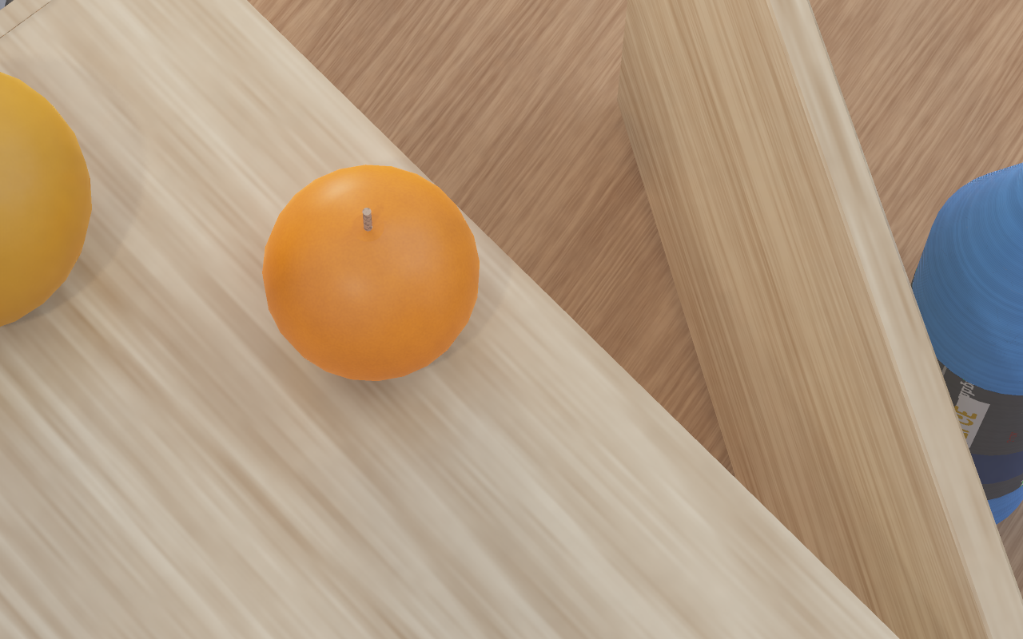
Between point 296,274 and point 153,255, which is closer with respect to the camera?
point 296,274

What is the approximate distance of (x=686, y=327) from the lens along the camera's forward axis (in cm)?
113.6

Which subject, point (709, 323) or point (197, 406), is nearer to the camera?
point (197, 406)

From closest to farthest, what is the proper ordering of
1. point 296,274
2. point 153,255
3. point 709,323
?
point 296,274 < point 153,255 < point 709,323

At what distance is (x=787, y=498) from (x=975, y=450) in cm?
7.6

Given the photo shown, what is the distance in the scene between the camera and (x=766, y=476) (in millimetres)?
1039

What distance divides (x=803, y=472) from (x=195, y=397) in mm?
269

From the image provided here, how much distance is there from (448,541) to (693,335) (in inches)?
14.21

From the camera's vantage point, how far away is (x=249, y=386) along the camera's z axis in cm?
80.4

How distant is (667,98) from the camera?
1.065 meters

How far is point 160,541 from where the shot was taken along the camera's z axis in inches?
30.79

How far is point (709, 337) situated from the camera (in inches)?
42.98

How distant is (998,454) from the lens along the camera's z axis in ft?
3.325

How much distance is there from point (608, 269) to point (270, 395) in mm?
367

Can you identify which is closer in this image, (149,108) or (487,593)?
(487,593)

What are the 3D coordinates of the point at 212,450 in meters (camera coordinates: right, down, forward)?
(-0.091, 0.040, 0.795)

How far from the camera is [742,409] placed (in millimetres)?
1056

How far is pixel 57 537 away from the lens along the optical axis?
78.2 cm

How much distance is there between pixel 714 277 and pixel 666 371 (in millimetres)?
84

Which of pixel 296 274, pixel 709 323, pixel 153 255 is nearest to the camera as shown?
pixel 296 274

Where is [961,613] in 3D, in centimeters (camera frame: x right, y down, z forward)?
(13.8, 9.0, 79.8)

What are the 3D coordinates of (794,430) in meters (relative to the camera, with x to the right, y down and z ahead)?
(0.106, 0.042, 0.972)

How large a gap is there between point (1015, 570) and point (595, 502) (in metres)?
0.358
